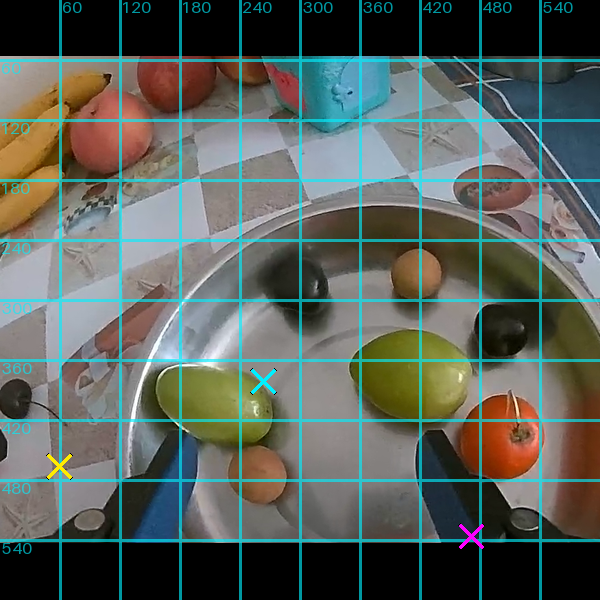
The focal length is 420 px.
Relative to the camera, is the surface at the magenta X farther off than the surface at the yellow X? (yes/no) No.
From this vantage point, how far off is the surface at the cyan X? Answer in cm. 21.1 cm.
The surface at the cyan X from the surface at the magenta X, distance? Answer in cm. 15.7 cm.
